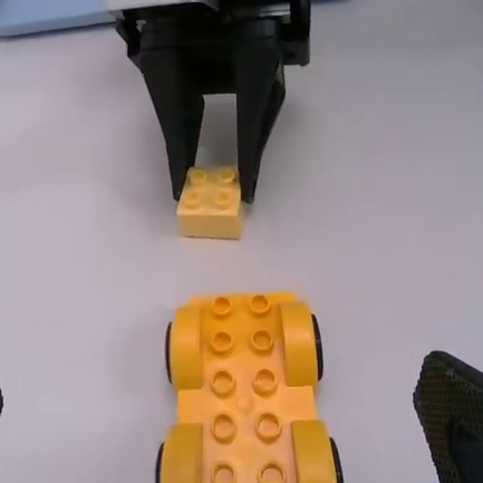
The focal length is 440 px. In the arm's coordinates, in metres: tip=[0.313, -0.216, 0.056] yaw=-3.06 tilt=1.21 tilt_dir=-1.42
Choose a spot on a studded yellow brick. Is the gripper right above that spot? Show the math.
Studded yellow brick: pixel (211, 211)
Spot straight below the gripper: (246, 461)
Gap right in the picture: about -0.009 m
Gap up in the picture: about 0.117 m
Picture right, in the arm's axes = (cos(yaw), sin(yaw)) = (cos(-3.06), sin(-3.06)) = (-0.997, -0.082)
Picture up, in the arm's axes = (-sin(yaw), cos(yaw)) = (0.082, -0.997)
Move = gap right * picture right + gap up * picture up = -0.009 * (-0.997, -0.082) + 0.117 * (0.082, -0.997) = (0.019, -0.116) m
New position = tip + move = (0.313, -0.216) + (0.019, -0.116) = (0.332, -0.332) m
Length of the move = sqrt(0.019^2 + (-0.116)^2) = 0.118 m
Lined up (within 0.02 m)? 0.118 >= 0.02, so no
